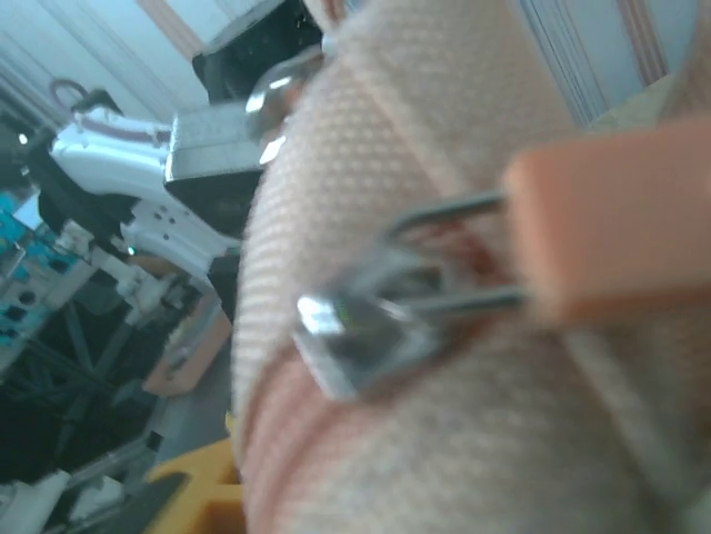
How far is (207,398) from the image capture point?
0.81 metres

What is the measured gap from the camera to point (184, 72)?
0.68m

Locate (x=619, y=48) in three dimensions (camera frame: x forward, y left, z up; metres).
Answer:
(0.569, -0.347, 0.288)

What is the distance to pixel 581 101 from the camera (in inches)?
24.05

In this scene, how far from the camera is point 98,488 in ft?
2.69

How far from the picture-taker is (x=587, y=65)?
58.4 centimetres

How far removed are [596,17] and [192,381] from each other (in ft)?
2.92

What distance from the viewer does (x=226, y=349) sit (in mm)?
894

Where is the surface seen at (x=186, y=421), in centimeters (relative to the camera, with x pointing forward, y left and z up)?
(80.3, 32.0, -28.9)

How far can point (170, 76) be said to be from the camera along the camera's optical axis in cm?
68.0

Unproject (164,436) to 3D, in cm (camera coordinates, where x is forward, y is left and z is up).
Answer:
(81.4, 36.4, -32.2)

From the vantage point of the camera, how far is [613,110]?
604 millimetres

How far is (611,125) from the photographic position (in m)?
0.58
